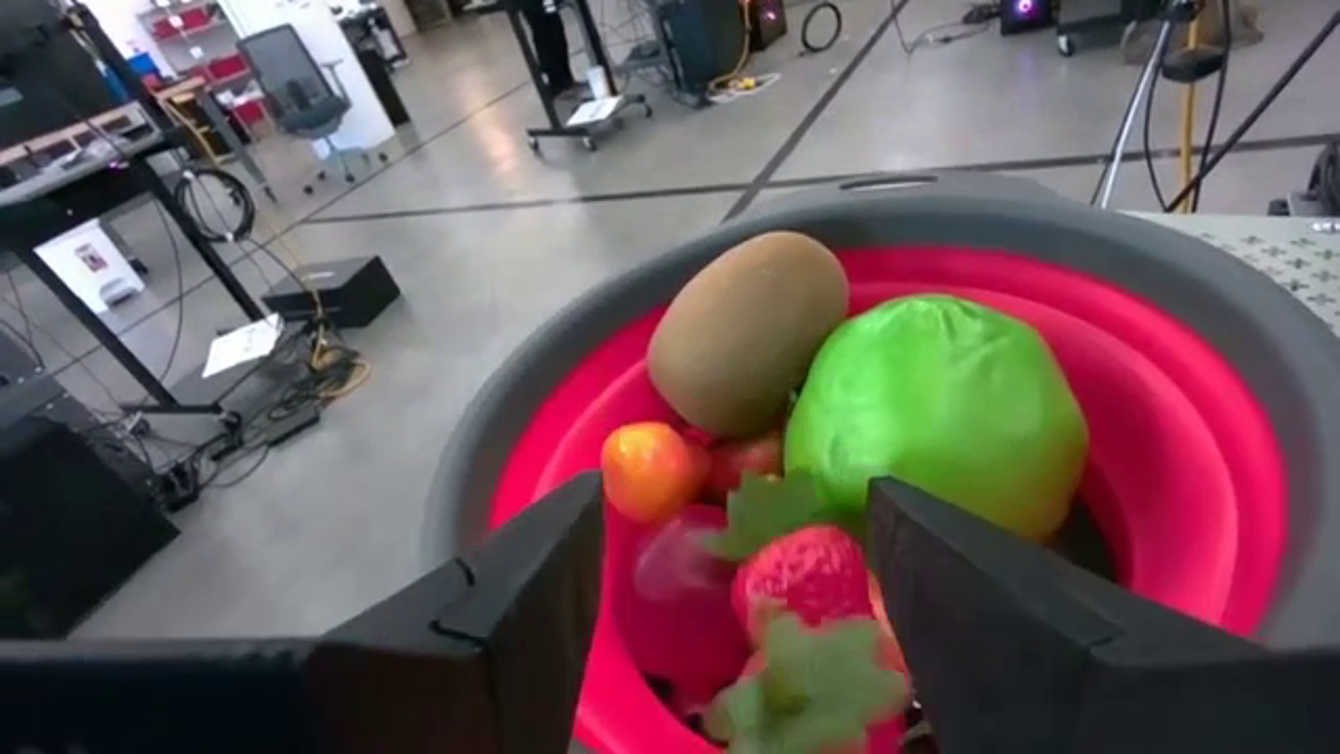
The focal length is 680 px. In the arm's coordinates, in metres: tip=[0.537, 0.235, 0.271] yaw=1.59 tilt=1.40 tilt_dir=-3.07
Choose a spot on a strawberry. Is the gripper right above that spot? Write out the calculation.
Strawberry: pixel (807, 587)
Going straight down, the gripper lands at: (790, 664)
Gap right in the picture ≈ 0.006 m
Gap up in the picture ≈ 0.018 m
Picture right, in the arm's axes = (cos(yaw), sin(yaw)) = (cos(1.59), sin(1.59)) = (-0.019, 1.000)
Picture up, in the arm's axes = (-sin(yaw), cos(yaw)) = (-1.000, -0.019)
Move = gap right · picture right + gap up · picture up = 0.006 · (-0.019, 1.000) + 0.018 · (-1.000, -0.019) = (-0.018, 0.006) m
New position = tip + move = (0.537, 0.235) + (-0.018, 0.006) = (0.519, 0.241) m
Length of the move = √((-0.018)² + 0.006²) = 0.019 m
Lined up (within 0.02 m)? 0.019 < 0.02, so yes
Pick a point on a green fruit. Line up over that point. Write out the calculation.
Green fruit: pixel (945, 409)
Going straight down, the gripper lands at: (790, 664)
Gap right in the picture ≈ 0.047 m
Gap up in the picture ≈ 0.048 m
Picture right, in the arm's axes = (cos(yaw), sin(yaw)) = (cos(1.59), sin(1.59)) = (-0.019, 1.000)
Picture up, in the arm's axes = (-sin(yaw), cos(yaw)) = (-1.000, -0.019)
Move = gap right · picture right + gap up · picture up = 0.047 · (-0.019, 1.000) + 0.048 · (-1.000, -0.019) = (-0.049, 0.046) m
New position = tip + move = (0.537, 0.235) + (-0.049, 0.046) = (0.488, 0.281) m
Length of the move = √((-0.049)² + 0.046²) = 0.067 m
Lined up already (within 0.02 m)? 0.067 ≥ 0.02, so no
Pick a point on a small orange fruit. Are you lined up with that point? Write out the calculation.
Small orange fruit: pixel (654, 470)
Going straight down, the gripper lands at: (790, 664)
Gap right in the picture ≈ -0.030 m
Gap up in the picture ≈ 0.073 m
Picture right, in the arm's axes = (cos(yaw), sin(yaw)) = (cos(1.59), sin(1.59)) = (-0.019, 1.000)
Picture up, in the arm's axes = (-sin(yaw), cos(yaw)) = (-1.000, -0.019)
Move = gap right · picture right + gap up · picture up = -0.030 · (-0.019, 1.000) + 0.073 · (-1.000, -0.019) = (-0.072, -0.031) m
New position = tip + move = (0.537, 0.235) + (-0.072, -0.031) = (0.465, 0.204) m
Length of the move = √((-0.072)² + (-0.031)²) = 0.078 m
Lined up (within 0.02 m)? 0.078 ≥ 0.02, so no
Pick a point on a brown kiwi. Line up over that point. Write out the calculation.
Brown kiwi: pixel (746, 325)
Going straight down, the gripper lands at: (790, 664)
Gap right in the picture ≈ 0.006 m (as if seen from straight overhead; perspective puts the point's pixel left of the landing spot)
Gap up in the picture ≈ 0.097 m
Picture right, in the arm's axes = (cos(yaw), sin(yaw)) = (cos(1.59), sin(1.59)) = (-0.019, 1.000)
Picture up, in the arm's axes = (-sin(yaw), cos(yaw)) = (-1.000, -0.019)
Move = gap right · picture right + gap up · picture up = 0.006 · (-0.019, 1.000) + 0.097 · (-1.000, -0.019) = (-0.097, 0.004) m
New position = tip + move = (0.537, 0.235) + (-0.097, 0.004) = (0.440, 0.239) m
Length of the move = √((-0.097)² + 0.004²) = 0.097 m
Lined up already (within 0.02 m)? 0.097 ≥ 0.02, so no
